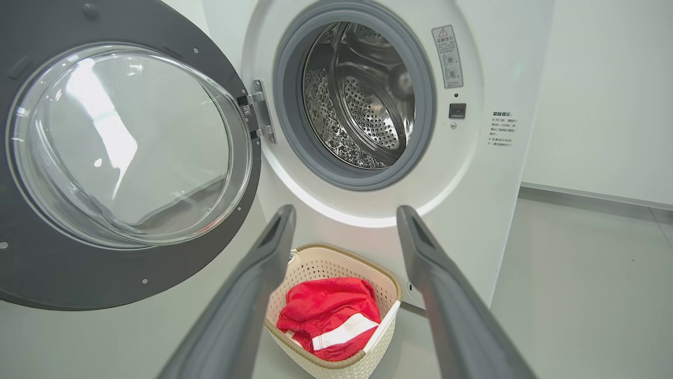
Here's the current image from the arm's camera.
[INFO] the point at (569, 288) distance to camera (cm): 64.7
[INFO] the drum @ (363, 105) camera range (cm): 49.5
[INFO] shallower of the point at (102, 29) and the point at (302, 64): point at (102, 29)
